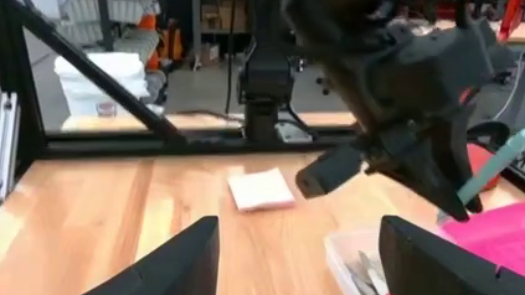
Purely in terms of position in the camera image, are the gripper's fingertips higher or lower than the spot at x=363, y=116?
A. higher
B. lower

B. lower

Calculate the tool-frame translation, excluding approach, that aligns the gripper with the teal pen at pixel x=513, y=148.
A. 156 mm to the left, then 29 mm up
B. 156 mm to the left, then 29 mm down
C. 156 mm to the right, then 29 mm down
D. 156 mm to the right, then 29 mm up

C. 156 mm to the right, then 29 mm down

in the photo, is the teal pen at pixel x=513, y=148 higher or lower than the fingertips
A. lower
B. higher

B. higher

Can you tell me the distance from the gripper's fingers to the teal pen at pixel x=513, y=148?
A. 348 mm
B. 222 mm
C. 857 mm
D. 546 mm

B. 222 mm

